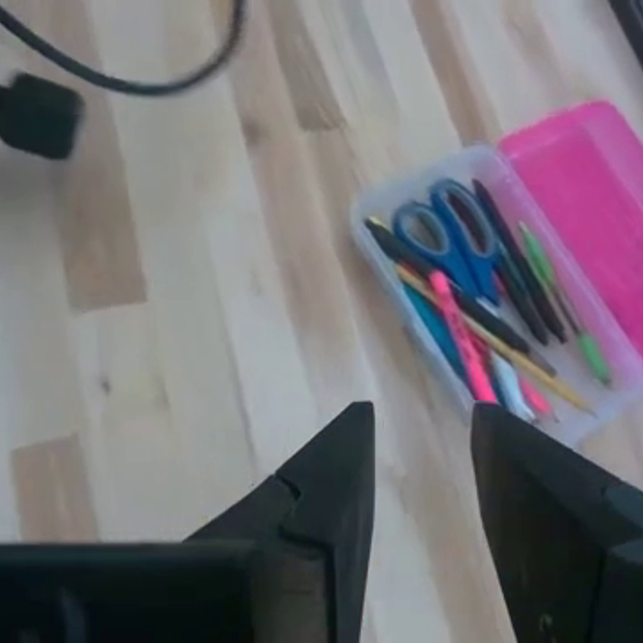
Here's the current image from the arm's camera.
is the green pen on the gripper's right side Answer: yes
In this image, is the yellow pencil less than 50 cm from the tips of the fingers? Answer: yes
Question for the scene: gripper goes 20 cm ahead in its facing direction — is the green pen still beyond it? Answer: yes
